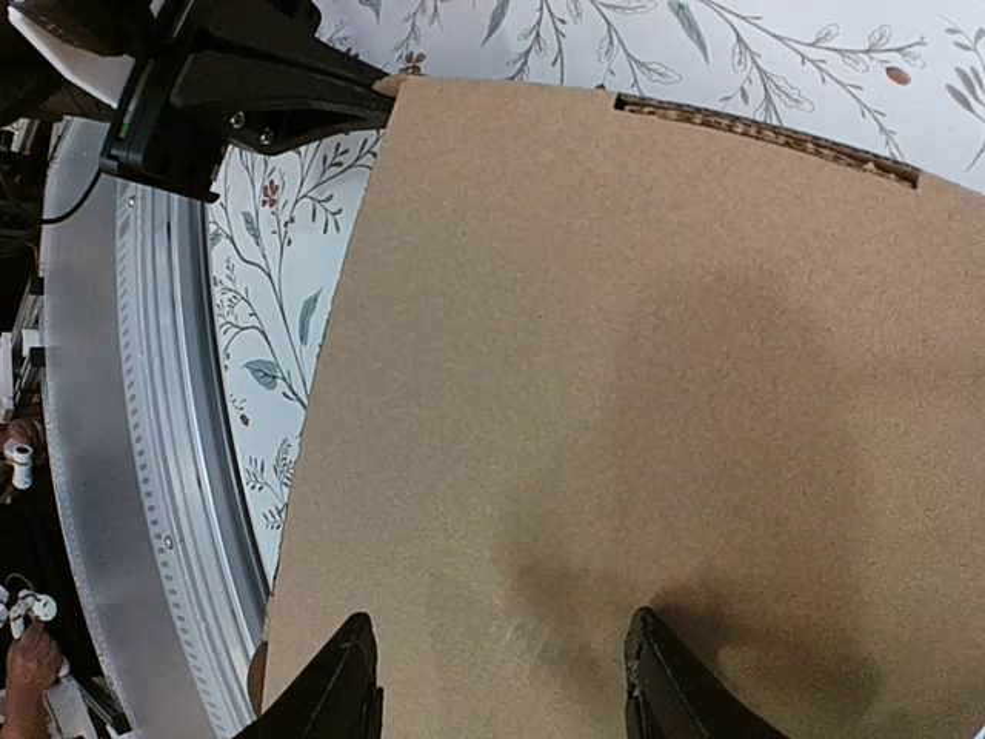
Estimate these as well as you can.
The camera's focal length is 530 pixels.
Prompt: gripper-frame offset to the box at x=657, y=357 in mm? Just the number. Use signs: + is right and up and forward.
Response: +28, +50, +22

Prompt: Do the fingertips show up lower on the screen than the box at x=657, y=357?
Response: yes

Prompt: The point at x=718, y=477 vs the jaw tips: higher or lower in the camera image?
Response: higher

